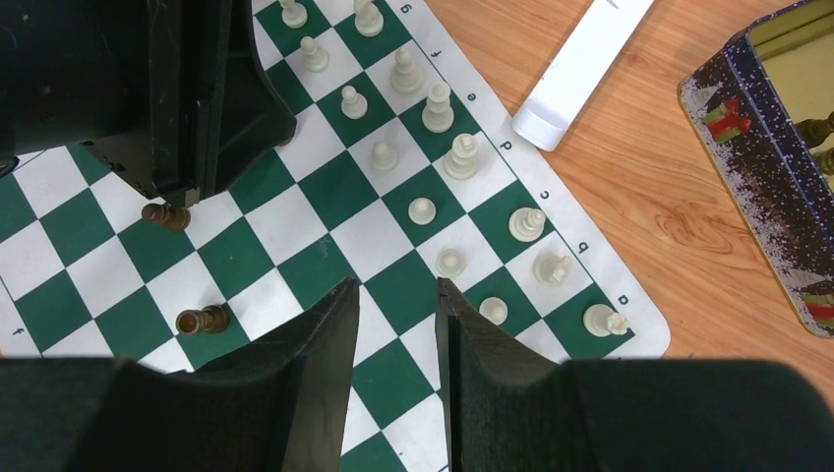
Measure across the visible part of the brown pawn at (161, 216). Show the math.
True size ~ 2.6 cm
Endpoints: (142, 213), (188, 221)
Size in pixels = sqrt((188 - 142)**2 + (221 - 213)**2) = 47 px
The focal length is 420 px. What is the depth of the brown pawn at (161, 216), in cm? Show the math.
Distance from the camera = focal length * true size / size in pixels = 420 * 2.6 / 47 = 23.2 cm
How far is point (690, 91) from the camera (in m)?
0.24
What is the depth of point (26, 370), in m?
0.03
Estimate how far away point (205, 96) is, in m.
0.15
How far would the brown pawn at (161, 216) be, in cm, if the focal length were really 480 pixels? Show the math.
Distance from the camera = focal length * true size / size in pixels = 480 * 2.6 / 47 = 26.6 cm
